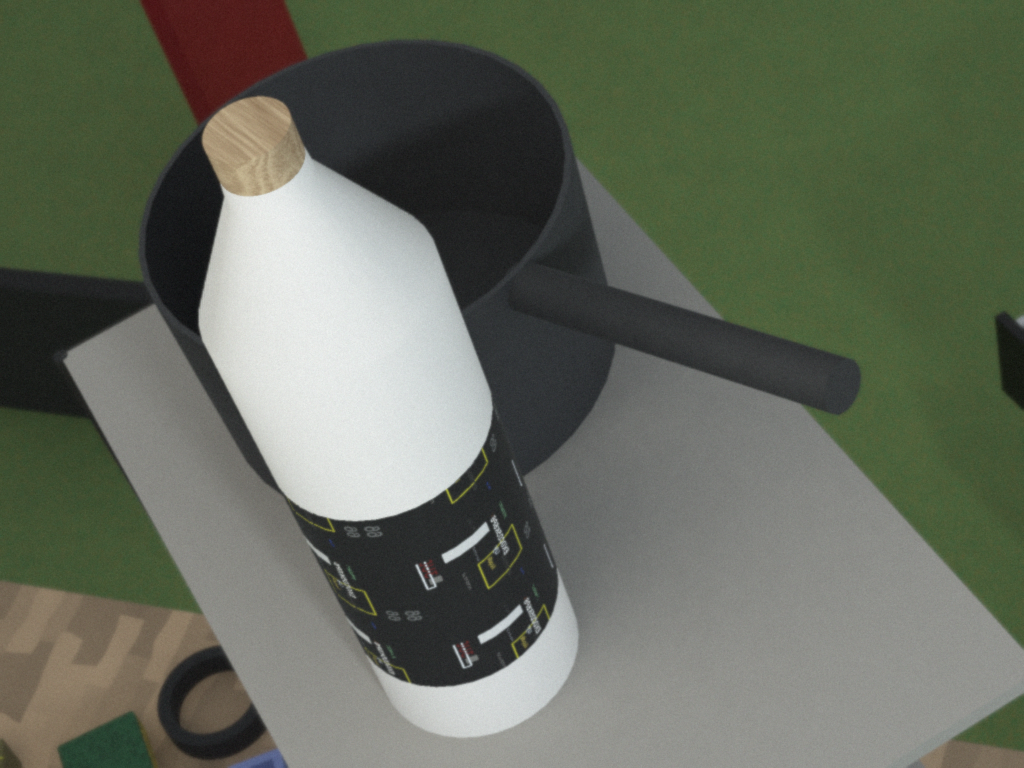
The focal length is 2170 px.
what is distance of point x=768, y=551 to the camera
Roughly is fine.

3 ft

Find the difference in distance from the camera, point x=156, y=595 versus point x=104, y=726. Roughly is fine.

4 ft

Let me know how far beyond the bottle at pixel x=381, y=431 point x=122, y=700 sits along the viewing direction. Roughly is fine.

4 ft

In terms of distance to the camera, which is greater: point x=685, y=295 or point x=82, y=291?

point x=82, y=291

